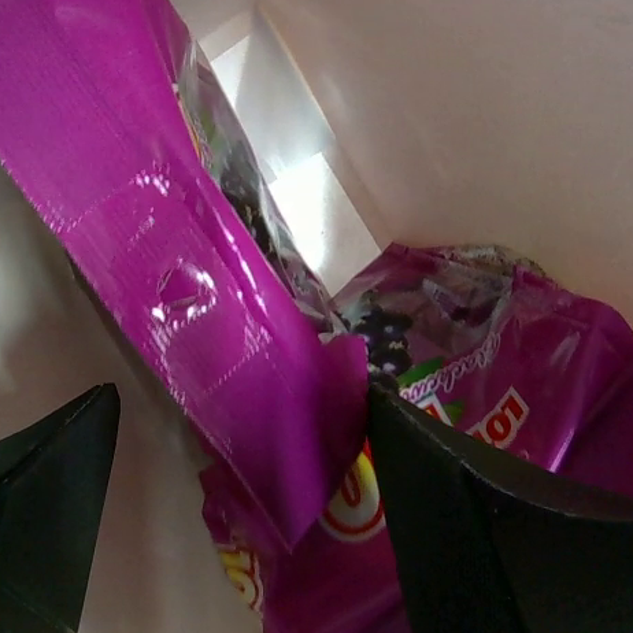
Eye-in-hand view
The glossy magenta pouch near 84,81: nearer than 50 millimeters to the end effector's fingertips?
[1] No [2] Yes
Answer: [1]
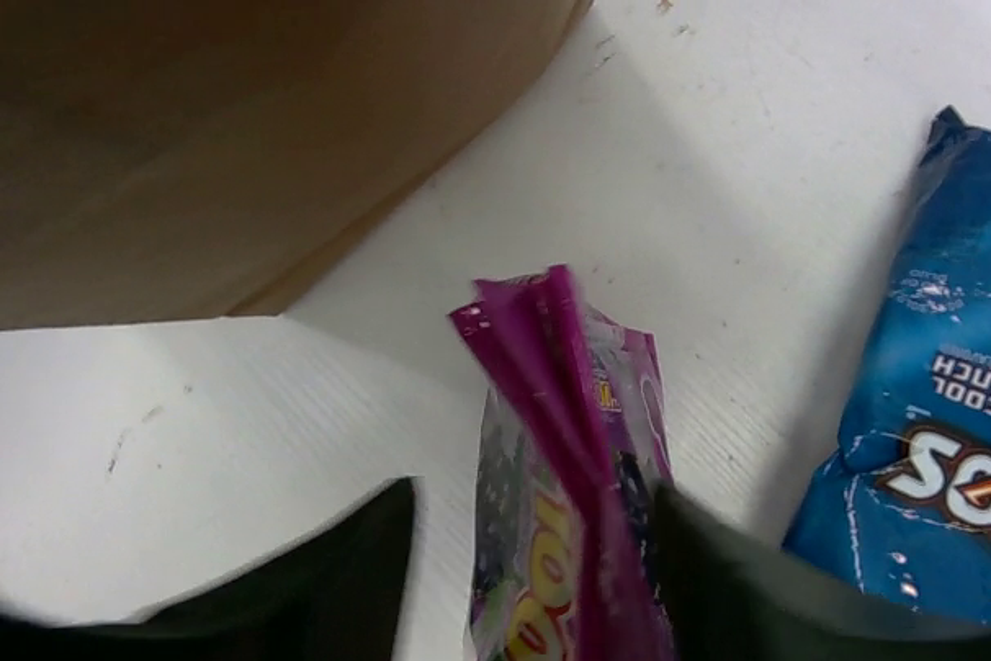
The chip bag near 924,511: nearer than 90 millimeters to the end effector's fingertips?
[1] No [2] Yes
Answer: [1]
